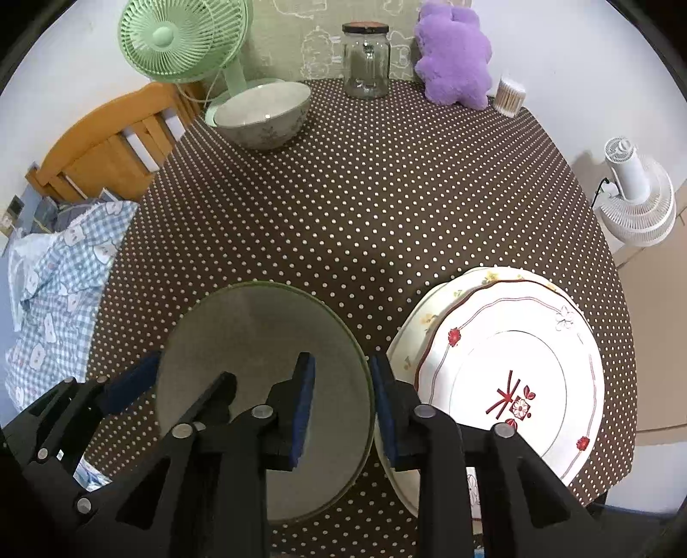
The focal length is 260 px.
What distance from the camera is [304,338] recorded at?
0.130 meters

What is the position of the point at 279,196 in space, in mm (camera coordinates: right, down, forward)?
(-67, -107, 271)

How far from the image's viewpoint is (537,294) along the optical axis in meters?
0.161

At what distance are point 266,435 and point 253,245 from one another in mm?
208

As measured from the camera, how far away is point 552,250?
229mm

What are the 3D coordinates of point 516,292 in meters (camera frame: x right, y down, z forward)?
(0.128, -0.001, 0.164)

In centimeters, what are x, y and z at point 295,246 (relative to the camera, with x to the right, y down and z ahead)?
(-4.3, -4.5, 24.3)

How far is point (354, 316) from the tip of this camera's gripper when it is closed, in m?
0.087

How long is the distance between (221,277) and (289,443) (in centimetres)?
20.4

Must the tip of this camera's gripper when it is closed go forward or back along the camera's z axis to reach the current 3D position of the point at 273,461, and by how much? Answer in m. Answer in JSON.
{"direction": "back", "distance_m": 0.066}

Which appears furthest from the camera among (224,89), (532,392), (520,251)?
(224,89)

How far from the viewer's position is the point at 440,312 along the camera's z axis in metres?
0.170

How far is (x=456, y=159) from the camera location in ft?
0.933

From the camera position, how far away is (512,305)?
0.540 ft

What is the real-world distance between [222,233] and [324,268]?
0.121m

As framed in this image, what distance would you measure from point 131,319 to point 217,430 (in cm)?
24.5

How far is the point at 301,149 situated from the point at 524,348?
32.9 cm

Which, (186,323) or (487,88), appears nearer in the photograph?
(186,323)

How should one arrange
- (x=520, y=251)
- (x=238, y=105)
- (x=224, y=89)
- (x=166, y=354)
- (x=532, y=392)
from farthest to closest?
(x=224, y=89) → (x=238, y=105) → (x=520, y=251) → (x=532, y=392) → (x=166, y=354)

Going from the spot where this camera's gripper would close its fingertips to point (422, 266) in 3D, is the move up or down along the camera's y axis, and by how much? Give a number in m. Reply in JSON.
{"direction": "up", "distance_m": 0.061}

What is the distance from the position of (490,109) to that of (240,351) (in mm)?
552

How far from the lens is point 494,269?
0.181 meters

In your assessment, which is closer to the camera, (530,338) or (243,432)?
(243,432)

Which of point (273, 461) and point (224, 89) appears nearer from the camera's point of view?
point (273, 461)

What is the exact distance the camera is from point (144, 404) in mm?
189

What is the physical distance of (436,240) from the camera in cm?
23.8

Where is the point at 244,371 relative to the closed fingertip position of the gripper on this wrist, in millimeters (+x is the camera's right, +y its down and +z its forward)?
(-56, 8, 11)
